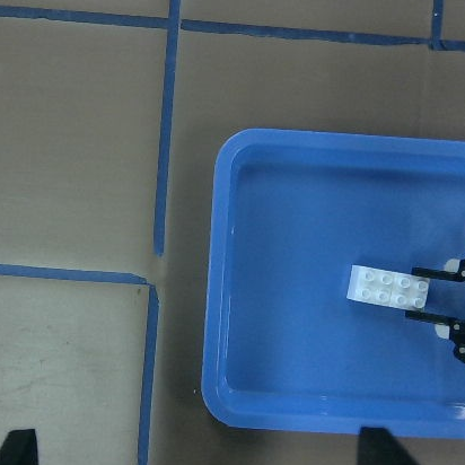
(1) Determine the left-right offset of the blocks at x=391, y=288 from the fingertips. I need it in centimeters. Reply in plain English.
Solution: Something like 19.6 cm to the right.
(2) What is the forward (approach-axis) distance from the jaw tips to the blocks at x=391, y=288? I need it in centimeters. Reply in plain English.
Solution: Estimated 31.8 cm.
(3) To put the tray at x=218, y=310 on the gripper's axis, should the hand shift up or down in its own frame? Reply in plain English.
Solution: It's down in the gripper's frame.
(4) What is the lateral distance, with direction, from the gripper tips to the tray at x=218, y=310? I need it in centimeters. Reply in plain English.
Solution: Just about 3.7 cm to the right.
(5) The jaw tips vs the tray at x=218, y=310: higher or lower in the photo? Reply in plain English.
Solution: In the photo, the jaw tips appear lower than the tray at x=218, y=310.
